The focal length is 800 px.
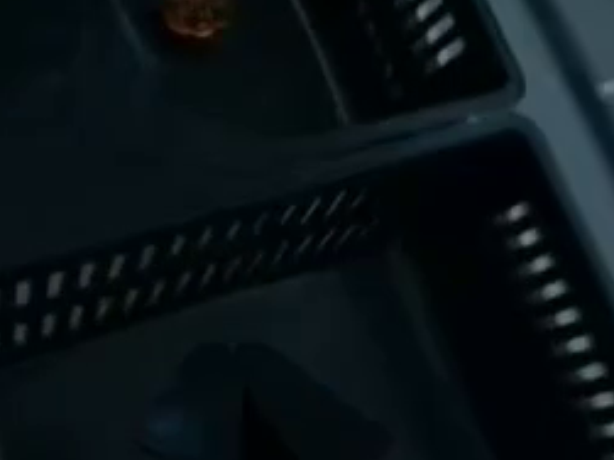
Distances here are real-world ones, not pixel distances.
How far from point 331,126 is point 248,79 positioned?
2.8 cm

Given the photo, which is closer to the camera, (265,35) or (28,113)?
(28,113)

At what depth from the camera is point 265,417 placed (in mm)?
81

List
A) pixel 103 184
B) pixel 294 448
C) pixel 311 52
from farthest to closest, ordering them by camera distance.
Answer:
pixel 311 52
pixel 103 184
pixel 294 448

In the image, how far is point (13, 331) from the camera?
0.575 feet

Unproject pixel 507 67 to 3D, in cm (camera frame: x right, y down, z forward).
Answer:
(4.6, -3.9, 20.1)

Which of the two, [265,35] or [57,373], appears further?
[265,35]

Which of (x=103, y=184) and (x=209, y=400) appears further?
(x=103, y=184)

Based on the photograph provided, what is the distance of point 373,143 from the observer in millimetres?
192

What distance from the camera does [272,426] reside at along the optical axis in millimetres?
79

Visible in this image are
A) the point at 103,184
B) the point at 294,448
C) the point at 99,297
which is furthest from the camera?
the point at 103,184

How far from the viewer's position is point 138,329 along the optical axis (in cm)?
20.1

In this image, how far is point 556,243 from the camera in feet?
0.658

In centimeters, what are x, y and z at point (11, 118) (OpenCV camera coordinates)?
(-8.0, -3.0, 20.4)

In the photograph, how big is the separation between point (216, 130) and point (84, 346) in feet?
0.240

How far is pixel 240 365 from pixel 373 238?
130 mm

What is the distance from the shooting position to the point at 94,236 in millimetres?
159

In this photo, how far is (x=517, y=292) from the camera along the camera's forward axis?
0.689 ft

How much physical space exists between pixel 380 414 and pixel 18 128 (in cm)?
12.4

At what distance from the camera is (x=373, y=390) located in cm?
22.1

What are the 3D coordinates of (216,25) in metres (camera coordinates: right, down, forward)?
(-0.027, -0.059, 0.230)

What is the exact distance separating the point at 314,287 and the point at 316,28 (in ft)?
0.267

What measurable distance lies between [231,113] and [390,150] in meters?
0.062
